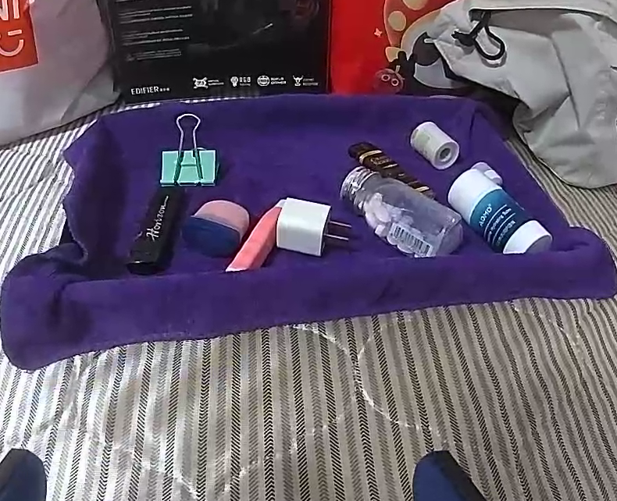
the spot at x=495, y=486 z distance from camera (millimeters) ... 200
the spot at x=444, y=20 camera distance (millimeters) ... 389
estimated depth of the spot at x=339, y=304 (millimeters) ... 262
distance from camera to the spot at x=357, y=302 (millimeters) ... 264
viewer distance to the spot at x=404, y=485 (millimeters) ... 202
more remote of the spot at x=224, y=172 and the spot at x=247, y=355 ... spot at x=224, y=172
